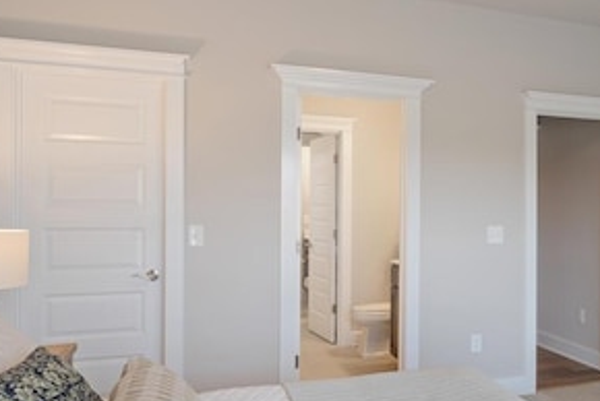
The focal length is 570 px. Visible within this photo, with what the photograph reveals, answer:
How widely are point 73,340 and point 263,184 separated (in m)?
1.30

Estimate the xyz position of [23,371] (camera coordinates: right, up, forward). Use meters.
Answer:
(-0.62, -0.41, 1.49)

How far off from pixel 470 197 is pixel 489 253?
0.41 meters

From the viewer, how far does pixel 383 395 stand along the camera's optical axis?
1938 mm

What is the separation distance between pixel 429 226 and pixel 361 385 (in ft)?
5.99

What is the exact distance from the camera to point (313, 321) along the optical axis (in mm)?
6046

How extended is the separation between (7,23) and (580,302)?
448cm

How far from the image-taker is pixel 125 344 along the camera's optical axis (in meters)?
3.39

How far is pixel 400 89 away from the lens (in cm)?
365

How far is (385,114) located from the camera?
17.8 feet

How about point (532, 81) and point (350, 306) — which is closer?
point (532, 81)

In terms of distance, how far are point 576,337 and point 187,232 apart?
3469 mm

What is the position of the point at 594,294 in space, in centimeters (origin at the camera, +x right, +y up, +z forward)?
(253, -81, 445)

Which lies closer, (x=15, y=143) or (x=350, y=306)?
(x=15, y=143)

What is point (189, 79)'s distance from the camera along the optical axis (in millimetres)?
3493

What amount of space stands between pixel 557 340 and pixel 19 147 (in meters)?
4.41

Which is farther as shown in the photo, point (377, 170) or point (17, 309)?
point (377, 170)

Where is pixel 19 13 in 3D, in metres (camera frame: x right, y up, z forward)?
(-1.36, 0.93, 3.40)

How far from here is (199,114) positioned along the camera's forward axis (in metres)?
3.48

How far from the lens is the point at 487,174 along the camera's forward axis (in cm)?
378

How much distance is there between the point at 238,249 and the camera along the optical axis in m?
3.49
